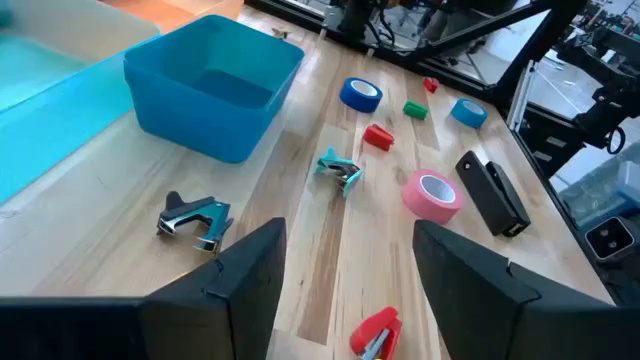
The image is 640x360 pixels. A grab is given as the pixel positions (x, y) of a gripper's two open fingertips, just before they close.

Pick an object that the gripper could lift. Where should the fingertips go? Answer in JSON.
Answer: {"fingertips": [[308, 156], [365, 198]]}

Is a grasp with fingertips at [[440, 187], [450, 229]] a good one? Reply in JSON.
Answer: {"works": true}

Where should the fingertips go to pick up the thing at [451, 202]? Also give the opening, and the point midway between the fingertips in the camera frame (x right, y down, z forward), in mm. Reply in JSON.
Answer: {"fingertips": [[399, 178], [460, 223]], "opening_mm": 83, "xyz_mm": [121, 20, 367]}

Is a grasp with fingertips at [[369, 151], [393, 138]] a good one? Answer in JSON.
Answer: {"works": true}

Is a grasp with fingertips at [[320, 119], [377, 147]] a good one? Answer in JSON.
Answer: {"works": false, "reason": "slips"}

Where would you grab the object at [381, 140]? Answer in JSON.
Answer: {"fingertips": [[348, 128], [404, 155]]}

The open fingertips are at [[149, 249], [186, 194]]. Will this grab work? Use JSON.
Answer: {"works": true}

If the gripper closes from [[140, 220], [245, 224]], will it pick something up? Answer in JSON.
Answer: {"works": true}

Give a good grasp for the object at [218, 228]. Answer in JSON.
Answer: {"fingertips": [[147, 208], [238, 237]]}

